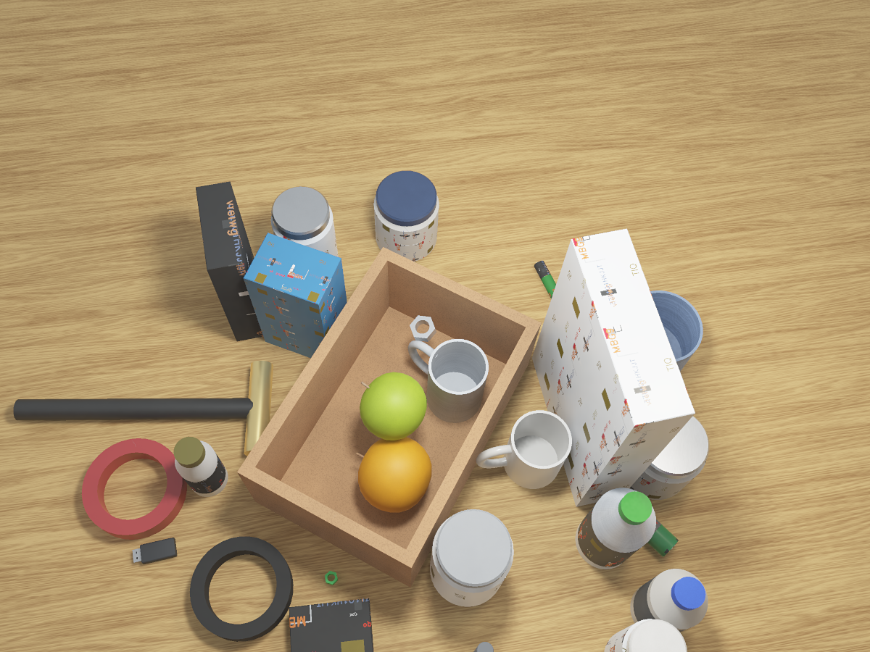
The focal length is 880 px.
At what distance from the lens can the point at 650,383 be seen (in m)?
0.77

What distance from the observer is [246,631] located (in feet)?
3.01

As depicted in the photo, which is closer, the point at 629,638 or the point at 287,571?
the point at 629,638

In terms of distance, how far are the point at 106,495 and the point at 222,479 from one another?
0.14 metres

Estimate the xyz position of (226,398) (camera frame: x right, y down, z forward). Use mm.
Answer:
(-243, 85, 1028)

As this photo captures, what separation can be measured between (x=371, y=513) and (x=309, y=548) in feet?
0.26

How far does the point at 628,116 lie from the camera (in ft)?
4.10

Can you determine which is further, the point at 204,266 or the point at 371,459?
the point at 204,266

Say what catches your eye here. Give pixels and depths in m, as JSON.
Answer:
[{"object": "jar", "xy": [470, 557], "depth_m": 0.858}, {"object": "bottle", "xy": [671, 600], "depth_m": 0.862}]

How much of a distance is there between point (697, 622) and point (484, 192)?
60.0cm

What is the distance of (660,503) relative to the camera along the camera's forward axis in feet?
3.32

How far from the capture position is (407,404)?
922 mm

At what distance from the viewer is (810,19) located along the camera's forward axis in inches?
52.70

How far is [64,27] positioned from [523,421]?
0.89m

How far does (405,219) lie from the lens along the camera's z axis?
1048 mm

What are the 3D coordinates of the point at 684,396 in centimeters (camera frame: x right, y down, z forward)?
(21.6, 6.1, 76.3)

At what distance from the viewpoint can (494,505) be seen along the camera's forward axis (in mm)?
1006
